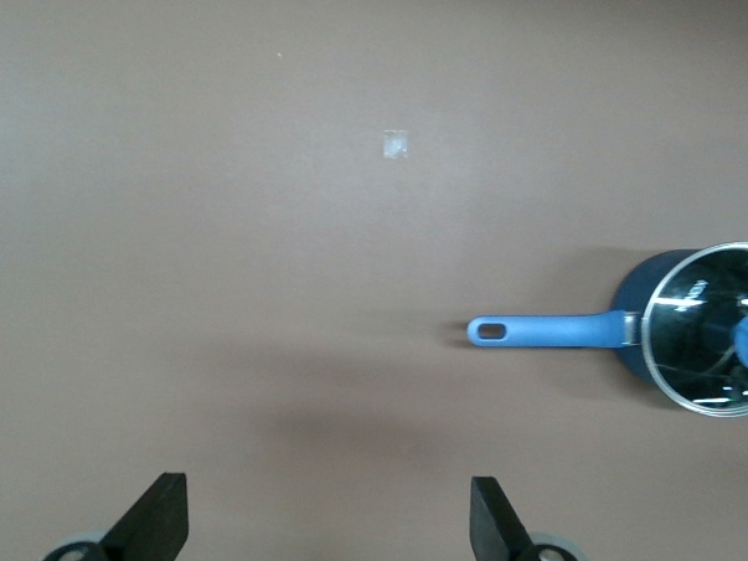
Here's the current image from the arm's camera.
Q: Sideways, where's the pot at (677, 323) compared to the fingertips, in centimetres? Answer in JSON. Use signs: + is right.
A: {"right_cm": 32.1}
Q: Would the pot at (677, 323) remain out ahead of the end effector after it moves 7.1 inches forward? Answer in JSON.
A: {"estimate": true}
